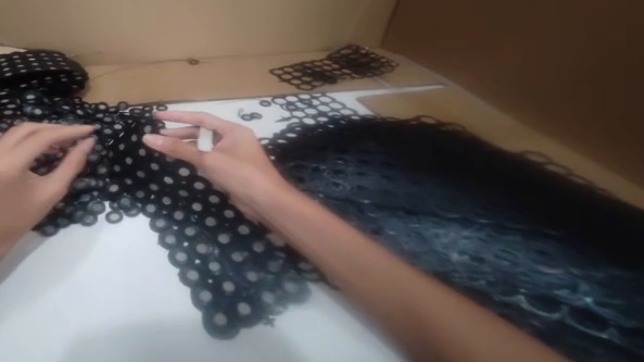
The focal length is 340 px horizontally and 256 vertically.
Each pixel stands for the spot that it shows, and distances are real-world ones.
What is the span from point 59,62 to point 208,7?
11.02 inches

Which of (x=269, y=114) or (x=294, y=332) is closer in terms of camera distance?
(x=294, y=332)

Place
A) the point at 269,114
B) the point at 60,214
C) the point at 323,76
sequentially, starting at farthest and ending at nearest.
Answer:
the point at 323,76 → the point at 269,114 → the point at 60,214

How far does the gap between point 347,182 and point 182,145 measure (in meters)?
0.200

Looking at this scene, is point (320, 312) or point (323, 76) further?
point (323, 76)

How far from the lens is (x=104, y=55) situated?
19.54 inches

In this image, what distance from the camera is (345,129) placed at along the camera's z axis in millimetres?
555

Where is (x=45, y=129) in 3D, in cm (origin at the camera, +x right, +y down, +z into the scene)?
(-21.7, -4.5, 23.2)

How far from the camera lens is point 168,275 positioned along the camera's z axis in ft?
1.072

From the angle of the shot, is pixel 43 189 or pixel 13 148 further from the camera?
pixel 43 189

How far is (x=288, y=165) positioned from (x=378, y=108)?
0.809 feet

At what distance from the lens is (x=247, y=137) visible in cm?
33.7

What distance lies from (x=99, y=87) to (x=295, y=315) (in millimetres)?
466

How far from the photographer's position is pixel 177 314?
0.310 meters

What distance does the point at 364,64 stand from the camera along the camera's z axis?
2.366 feet

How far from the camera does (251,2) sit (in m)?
0.527

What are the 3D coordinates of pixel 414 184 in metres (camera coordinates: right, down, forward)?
(0.087, 0.000, 0.458)

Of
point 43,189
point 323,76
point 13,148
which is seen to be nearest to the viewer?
point 13,148

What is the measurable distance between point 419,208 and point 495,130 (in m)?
0.298

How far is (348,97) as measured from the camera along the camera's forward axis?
635mm

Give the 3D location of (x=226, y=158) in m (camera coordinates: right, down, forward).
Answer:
(-0.075, -0.021, 0.310)

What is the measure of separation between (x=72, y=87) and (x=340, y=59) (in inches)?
20.52

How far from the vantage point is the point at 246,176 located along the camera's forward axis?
31.4 cm
